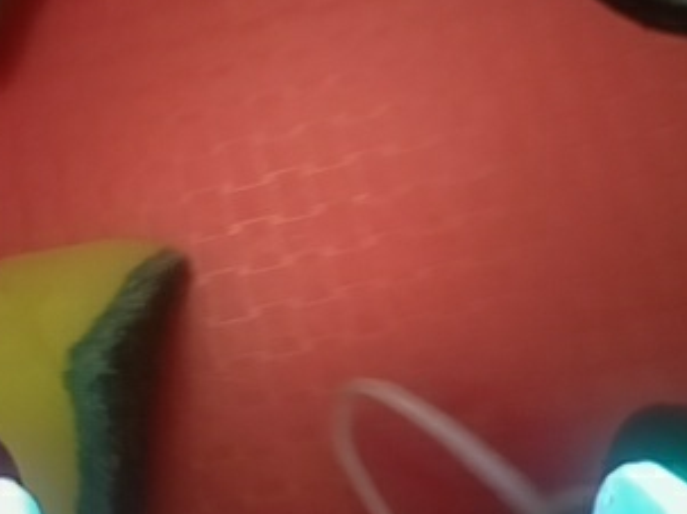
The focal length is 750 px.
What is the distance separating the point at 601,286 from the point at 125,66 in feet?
0.341

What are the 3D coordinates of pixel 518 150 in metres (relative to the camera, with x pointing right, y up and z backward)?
(0.034, 0.021, -0.148)

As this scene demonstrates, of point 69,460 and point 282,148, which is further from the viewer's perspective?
point 282,148

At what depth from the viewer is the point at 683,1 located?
0.151 metres

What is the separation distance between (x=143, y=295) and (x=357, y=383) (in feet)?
0.148

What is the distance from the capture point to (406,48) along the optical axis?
150 mm

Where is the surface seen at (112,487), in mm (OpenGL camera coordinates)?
(-35, -35, -114)

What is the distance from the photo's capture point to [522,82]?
14.9cm

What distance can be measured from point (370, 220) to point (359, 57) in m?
0.033

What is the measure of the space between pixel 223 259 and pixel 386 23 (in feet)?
0.190

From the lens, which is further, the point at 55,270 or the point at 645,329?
the point at 645,329

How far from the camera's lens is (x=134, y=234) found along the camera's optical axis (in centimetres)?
14.6

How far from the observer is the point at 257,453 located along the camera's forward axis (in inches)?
5.62

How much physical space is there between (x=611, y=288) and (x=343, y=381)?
0.178ft

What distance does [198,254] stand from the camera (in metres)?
0.146

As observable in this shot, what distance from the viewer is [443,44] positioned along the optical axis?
0.150 m

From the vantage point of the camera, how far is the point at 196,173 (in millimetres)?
147

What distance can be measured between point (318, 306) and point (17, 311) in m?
0.056

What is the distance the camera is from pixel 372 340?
0.145m

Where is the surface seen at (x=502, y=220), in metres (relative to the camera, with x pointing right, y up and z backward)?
(0.031, 0.007, -0.147)

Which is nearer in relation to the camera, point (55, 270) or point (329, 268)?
point (55, 270)
